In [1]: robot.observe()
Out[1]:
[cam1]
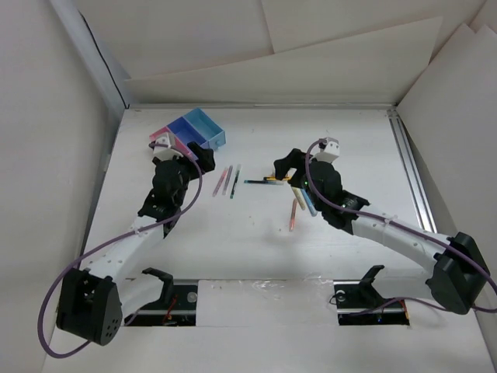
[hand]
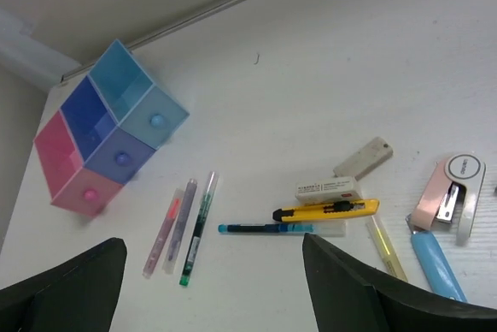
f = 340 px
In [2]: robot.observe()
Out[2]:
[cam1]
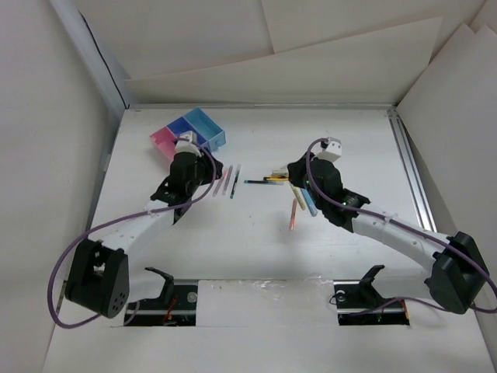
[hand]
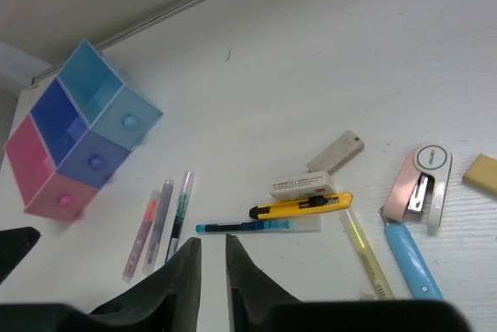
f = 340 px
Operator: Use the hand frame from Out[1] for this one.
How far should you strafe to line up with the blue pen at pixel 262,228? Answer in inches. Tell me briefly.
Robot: 1.8 inches to the right.
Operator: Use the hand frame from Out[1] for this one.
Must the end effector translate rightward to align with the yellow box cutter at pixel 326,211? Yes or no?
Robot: yes
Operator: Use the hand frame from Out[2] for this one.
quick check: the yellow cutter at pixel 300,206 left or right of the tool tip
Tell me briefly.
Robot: The answer is right.
